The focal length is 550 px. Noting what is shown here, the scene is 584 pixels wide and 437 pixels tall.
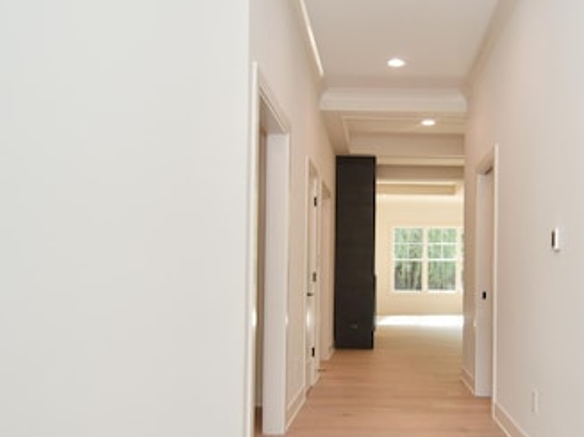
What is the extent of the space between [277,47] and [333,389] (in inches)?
115

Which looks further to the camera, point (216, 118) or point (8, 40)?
point (216, 118)

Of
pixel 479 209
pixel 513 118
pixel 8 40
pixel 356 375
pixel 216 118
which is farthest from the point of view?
pixel 356 375

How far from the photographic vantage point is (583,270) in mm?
2115

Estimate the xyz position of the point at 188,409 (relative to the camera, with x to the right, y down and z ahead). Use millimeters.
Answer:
(-413, 790, 2277)

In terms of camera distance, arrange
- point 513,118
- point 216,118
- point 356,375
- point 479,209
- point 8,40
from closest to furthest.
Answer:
point 8,40
point 216,118
point 513,118
point 479,209
point 356,375

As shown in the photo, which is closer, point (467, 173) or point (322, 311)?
point (467, 173)

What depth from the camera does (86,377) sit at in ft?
6.62

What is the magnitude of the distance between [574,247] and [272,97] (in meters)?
1.79

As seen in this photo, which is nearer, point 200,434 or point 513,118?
point 200,434

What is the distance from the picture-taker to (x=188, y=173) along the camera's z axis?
2370mm

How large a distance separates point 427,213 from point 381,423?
32.2 ft

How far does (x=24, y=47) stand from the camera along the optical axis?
6.53 feet

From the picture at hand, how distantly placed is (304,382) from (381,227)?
29.3 feet

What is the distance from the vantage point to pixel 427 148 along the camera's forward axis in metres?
7.07

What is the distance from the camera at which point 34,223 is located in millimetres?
1946

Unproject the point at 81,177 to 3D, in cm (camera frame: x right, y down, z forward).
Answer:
(-70, -13, 207)

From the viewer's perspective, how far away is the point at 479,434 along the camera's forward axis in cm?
331

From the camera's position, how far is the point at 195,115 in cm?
242

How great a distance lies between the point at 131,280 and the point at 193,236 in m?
0.32

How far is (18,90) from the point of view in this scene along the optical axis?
6.44 feet

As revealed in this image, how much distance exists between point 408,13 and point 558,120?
170cm

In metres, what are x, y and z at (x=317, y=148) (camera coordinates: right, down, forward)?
(0.27, -0.65, 5.34)
